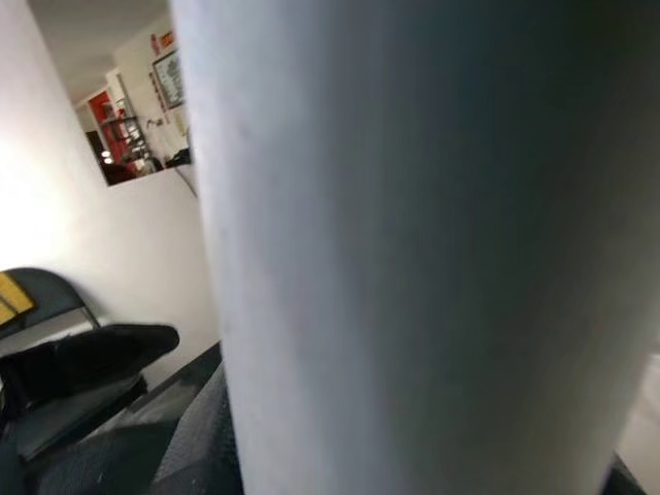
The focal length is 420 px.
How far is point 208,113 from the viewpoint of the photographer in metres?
0.073

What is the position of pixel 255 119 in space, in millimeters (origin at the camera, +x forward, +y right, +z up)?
(66, -11, 20)

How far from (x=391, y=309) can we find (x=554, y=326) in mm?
27

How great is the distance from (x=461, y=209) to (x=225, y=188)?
0.135ft

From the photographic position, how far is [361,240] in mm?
66

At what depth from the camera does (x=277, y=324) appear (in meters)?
0.076

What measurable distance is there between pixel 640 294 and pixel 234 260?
72 mm

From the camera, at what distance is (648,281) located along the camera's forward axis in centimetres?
7.0

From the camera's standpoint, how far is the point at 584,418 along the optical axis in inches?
3.08

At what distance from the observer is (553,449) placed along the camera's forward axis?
0.078 m

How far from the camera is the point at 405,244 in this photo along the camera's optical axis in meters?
0.064

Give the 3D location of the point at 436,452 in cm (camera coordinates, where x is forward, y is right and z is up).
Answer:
(7.6, 2.0, -3.8)

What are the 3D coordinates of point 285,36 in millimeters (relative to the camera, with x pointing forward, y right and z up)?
(60, -6, 30)

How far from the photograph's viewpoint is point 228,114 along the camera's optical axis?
0.070 metres

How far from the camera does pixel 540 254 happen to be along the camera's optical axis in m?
0.063

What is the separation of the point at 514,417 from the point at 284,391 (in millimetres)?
42
